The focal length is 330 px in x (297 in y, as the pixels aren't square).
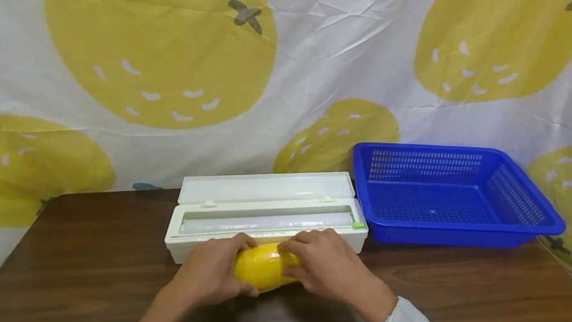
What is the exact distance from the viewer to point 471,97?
0.67m

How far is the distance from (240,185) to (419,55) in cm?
45.0

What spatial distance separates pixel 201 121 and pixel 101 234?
0.30m

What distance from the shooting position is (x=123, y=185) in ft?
2.33

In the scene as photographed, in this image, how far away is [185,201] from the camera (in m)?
0.62

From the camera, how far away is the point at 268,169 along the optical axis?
0.73 meters

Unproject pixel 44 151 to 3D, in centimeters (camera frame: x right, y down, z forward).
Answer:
(-42.9, -2.0, 61.0)

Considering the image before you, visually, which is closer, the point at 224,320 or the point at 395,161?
the point at 224,320

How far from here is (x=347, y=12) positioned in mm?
492

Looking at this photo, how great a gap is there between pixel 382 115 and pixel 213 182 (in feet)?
1.27

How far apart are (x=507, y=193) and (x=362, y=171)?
31.8 cm

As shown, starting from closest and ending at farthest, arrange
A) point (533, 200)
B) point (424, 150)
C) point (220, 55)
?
point (220, 55), point (533, 200), point (424, 150)

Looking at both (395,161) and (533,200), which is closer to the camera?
(533,200)

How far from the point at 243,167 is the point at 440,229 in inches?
16.45

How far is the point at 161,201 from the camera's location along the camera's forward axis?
2.413 feet

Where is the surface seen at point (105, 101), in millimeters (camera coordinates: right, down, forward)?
(-292, -107, 545)

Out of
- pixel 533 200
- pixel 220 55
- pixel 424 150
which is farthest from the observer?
pixel 424 150

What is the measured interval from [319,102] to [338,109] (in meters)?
0.08

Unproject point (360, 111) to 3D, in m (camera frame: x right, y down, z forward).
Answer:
(0.159, -0.116, 0.683)

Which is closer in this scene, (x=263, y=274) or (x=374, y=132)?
(x=263, y=274)

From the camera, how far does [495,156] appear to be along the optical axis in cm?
71.7

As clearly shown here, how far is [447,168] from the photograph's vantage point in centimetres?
75.6

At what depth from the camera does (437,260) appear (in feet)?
2.01
